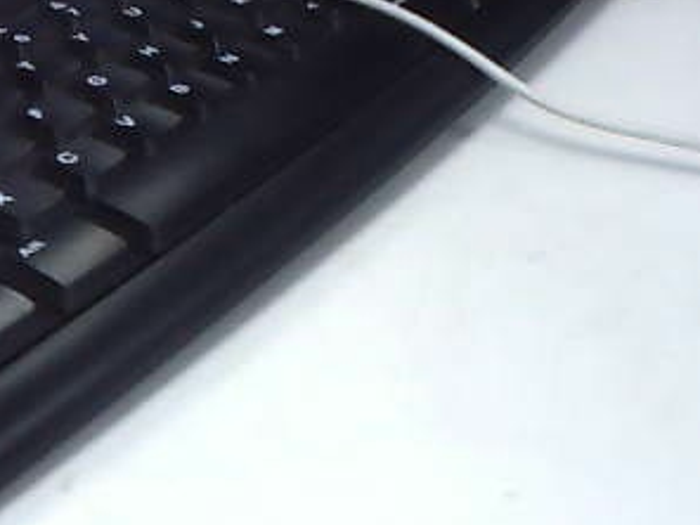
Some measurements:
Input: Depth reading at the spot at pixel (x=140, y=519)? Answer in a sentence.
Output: That's 7.4 in.
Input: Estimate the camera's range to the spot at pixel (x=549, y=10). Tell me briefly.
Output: 12.7 in from the camera.
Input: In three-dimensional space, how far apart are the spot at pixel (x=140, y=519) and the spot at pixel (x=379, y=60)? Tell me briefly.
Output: About 5.3 in.
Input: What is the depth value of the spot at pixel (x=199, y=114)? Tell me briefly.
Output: Depth: 9.4 in.
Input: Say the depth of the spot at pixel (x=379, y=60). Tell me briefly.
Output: Somewhere near 10.6 in.
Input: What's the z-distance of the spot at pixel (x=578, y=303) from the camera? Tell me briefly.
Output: Around 9.2 in.
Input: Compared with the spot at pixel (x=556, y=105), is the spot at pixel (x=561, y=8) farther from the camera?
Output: Yes.
